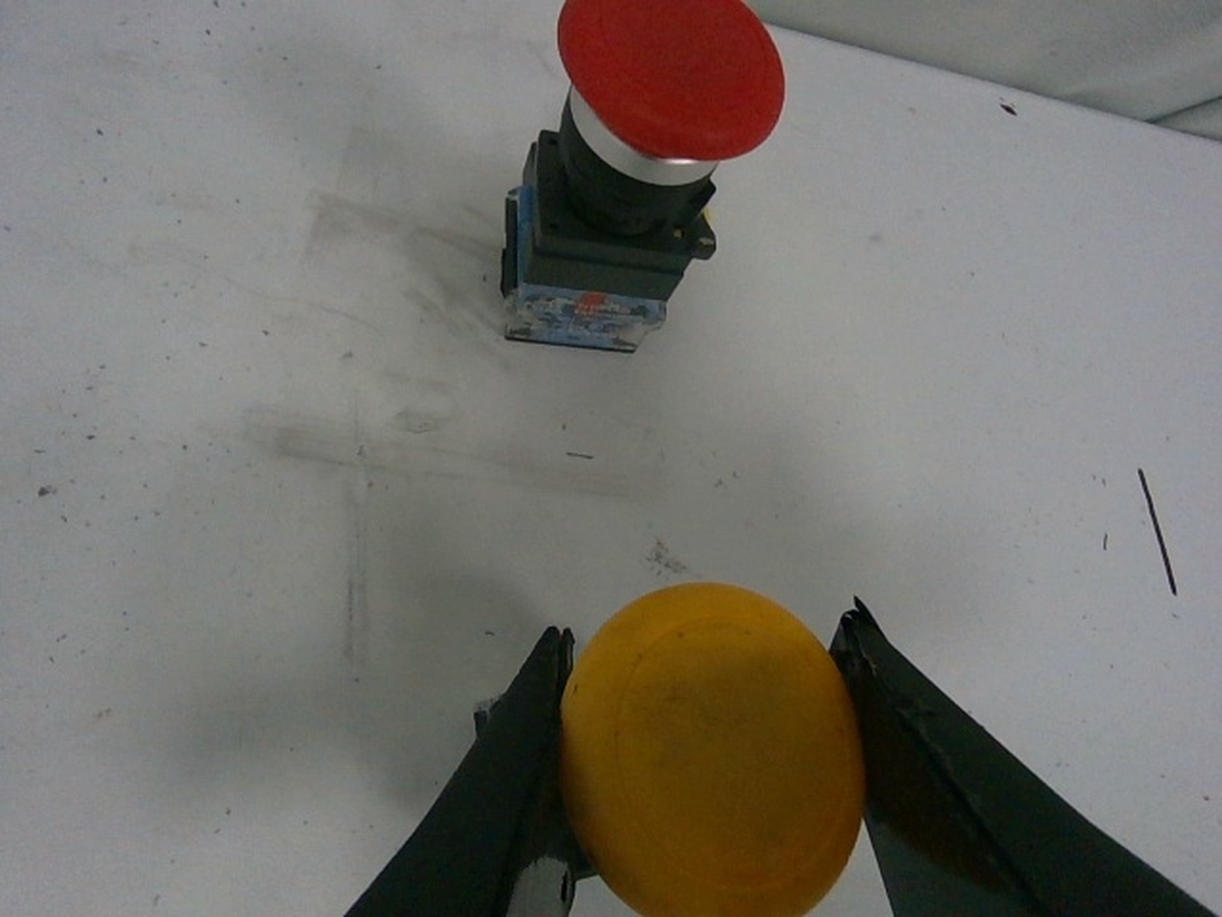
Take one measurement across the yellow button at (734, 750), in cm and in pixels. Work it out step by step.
Physical size ≈ 3.3 cm
Opposite edges: (562, 750), (860, 750)
Size in pixels = 860 − 562 = 298 px
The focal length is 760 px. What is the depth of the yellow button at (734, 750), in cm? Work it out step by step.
Distance from the camera = focal length × physical size / size in pixels = 760 × 3.3 / 298 = 8.4 cm
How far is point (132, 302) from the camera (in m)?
0.156
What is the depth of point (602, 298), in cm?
16.2
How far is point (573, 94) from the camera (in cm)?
12.2
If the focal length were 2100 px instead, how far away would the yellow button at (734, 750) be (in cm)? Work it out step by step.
Distance from the camera = focal length × physical size / size in pixels = 2100 × 3.3 / 298 = 23.3 cm
